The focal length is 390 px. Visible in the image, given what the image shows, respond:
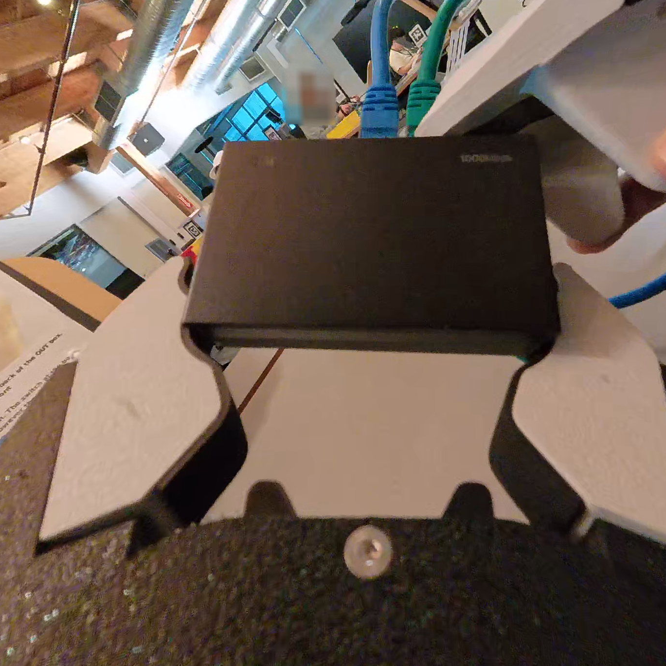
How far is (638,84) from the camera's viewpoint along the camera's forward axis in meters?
0.080

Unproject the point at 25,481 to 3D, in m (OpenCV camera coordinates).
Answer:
(-0.046, 0.022, 0.069)

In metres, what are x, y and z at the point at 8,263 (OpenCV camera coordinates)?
(-0.334, -0.079, 0.442)

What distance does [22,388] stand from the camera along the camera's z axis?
1.287 feet

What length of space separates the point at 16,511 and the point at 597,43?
0.476 ft

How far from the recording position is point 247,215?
0.330 feet

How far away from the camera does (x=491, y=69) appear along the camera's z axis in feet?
0.282

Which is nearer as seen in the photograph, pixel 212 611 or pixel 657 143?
pixel 212 611

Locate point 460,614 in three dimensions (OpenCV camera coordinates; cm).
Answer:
(1.5, 3.1, 4.7)

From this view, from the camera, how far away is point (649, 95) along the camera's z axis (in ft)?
0.262

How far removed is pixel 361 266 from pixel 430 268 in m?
0.016

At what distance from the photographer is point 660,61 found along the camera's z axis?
79mm

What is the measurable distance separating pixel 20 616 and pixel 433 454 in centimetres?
21.3

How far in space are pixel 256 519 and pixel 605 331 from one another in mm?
81

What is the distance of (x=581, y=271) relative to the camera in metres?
0.245

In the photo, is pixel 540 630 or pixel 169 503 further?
pixel 169 503

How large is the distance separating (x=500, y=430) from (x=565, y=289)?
0.157 feet

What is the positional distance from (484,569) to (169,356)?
6.9 cm

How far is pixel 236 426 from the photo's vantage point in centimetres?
8.0

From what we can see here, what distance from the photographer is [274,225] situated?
9.8 centimetres
